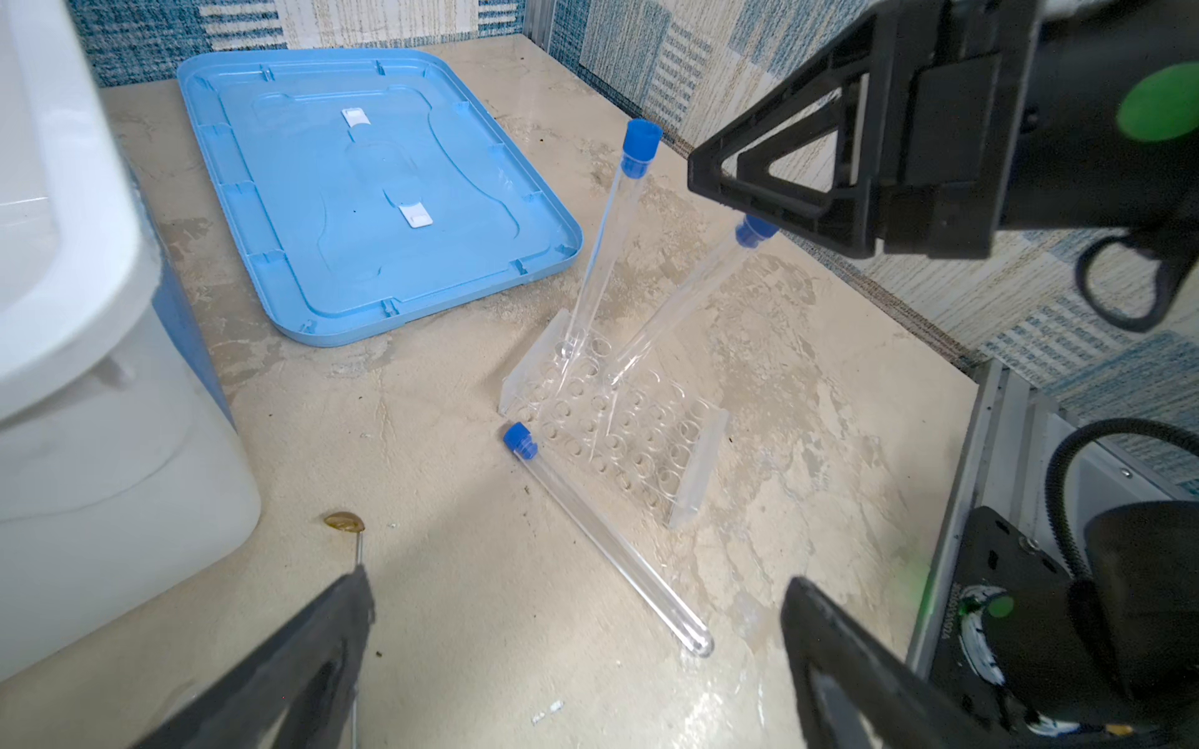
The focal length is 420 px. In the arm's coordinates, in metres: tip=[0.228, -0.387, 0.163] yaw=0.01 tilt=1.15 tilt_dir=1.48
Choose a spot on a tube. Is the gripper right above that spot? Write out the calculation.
Tube: at (622, 555)
Where the gripper would land: (504, 666)
Offset right in the picture ≈ 0.064 m
Offset up in the picture ≈ 0.051 m
Picture right, in the arm's axes = (cos(yaw), sin(yaw)) = (cos(0.01), sin(0.01)) = (1.000, 0.010)
Picture up, in the arm's axes = (-sin(yaw), cos(yaw)) = (-0.010, 1.000)
Move = offset right × picture right + offset up × picture up = 0.064 × (1.000, 0.010) + 0.051 × (-0.010, 1.000) = (0.063, 0.052) m
New position = tip + move = (0.228, -0.387) + (0.063, 0.052) = (0.291, -0.335) m
Distance to move = √(0.063² + 0.052²) = 0.082 m
Lined up (within 0.02 m)? 0.082 ≥ 0.02, so no
